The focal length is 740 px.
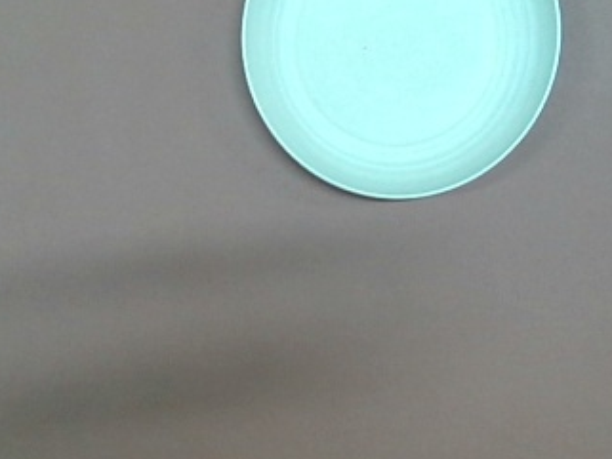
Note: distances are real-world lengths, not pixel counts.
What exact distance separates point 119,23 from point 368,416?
0.354 m

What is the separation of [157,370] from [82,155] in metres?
0.176

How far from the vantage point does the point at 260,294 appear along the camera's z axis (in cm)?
57.1

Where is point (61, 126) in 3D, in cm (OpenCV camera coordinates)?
(-18.4, -7.7, 56.2)

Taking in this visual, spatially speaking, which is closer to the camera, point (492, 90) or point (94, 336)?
point (492, 90)

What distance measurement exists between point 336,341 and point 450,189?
146mm

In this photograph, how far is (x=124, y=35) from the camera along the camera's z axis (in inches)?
21.74

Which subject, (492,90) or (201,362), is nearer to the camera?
(492,90)

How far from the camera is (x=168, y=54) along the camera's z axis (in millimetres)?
552

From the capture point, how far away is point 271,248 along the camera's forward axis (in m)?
0.566

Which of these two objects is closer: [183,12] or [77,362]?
[183,12]

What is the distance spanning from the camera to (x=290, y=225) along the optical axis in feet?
1.849

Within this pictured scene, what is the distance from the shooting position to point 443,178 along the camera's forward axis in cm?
54.2

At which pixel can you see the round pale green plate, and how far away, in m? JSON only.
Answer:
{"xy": [401, 35], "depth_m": 0.539}

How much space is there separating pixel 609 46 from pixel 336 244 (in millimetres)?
247

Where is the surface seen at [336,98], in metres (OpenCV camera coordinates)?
(0.022, -0.096, 0.545)

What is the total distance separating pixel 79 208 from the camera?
0.569m

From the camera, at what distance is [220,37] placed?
1.802 ft
